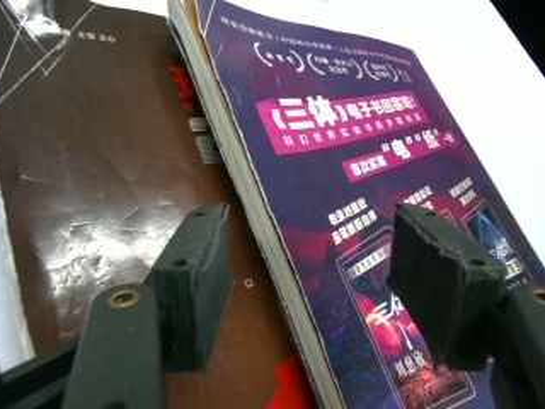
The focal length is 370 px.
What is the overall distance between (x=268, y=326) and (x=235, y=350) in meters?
0.015

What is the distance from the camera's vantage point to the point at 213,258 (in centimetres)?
8.1

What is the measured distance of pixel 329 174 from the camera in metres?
0.152

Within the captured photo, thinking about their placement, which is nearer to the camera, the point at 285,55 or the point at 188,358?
the point at 188,358

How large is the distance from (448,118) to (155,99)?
0.186 m

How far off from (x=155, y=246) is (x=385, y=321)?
84mm

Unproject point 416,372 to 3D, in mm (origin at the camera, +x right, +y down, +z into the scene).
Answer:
(50, 59, 127)

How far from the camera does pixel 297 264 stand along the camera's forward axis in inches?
4.67

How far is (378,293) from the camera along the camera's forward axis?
5.34 inches

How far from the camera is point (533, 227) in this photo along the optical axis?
26.9 centimetres

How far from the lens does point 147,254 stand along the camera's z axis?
0.397ft

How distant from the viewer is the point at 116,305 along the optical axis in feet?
0.212

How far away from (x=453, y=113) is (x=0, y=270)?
0.984 feet

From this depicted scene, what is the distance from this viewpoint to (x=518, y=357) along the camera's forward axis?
0.059m

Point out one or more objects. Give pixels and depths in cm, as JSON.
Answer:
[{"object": "dark brown book", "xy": [91, 171], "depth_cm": 12.3}, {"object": "purple magazine", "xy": [355, 145], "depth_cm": 17.1}]

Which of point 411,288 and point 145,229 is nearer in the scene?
point 411,288

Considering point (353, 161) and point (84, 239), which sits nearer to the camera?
point (84, 239)

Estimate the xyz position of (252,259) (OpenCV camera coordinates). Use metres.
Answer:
(-0.007, 0.021, 0.138)
